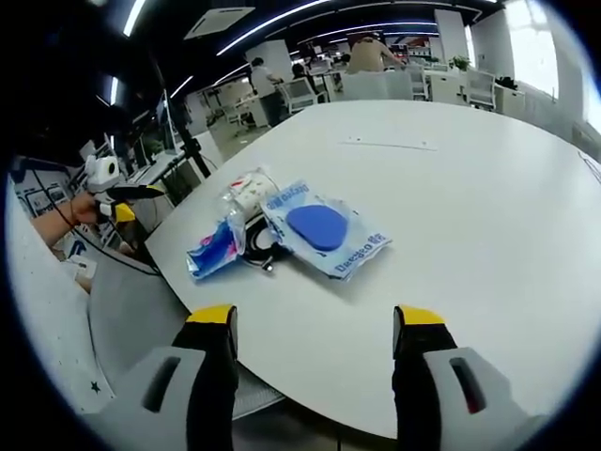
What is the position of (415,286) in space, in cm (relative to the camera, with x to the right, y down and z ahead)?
(13.2, 8.5, 21.6)

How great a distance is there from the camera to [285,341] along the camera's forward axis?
21.0 cm

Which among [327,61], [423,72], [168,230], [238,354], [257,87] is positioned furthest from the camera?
[257,87]

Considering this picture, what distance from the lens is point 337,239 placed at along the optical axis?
27.4 centimetres

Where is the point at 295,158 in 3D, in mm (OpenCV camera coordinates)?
(-47, -180, 569)

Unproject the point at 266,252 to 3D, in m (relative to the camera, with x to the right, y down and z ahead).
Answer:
(-0.071, 0.053, 0.307)

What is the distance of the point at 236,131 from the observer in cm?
449.8

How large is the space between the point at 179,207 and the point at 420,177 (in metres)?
0.725

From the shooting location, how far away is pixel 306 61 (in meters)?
2.839

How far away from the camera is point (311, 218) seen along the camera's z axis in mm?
316

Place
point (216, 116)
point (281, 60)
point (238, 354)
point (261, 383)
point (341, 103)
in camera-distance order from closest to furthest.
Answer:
point (261, 383) → point (238, 354) → point (341, 103) → point (281, 60) → point (216, 116)

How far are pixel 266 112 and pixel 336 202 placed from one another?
12.871 ft

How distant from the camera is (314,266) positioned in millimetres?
249

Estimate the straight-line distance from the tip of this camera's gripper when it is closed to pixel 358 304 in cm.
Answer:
11.7

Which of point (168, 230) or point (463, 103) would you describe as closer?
point (168, 230)

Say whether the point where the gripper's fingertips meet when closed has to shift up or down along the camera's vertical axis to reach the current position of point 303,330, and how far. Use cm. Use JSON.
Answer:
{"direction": "down", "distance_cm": 8.2}

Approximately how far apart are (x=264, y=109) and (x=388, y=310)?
4137 millimetres

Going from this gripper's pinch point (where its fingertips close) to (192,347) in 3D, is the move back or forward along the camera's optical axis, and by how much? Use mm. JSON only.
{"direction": "back", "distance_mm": 69}

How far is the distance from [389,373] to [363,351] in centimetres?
4.1

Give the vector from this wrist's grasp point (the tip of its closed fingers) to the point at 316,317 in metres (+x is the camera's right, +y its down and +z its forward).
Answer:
(-0.004, 0.067, 0.098)

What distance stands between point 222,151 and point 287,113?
61.08 inches

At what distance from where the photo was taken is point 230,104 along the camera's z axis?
445.6cm

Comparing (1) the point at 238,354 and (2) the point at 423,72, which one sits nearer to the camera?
(1) the point at 238,354

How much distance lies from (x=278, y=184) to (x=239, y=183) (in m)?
0.097

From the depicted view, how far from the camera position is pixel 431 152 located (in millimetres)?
415

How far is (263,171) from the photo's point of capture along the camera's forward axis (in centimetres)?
48.2

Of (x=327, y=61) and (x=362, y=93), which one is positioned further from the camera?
(x=327, y=61)
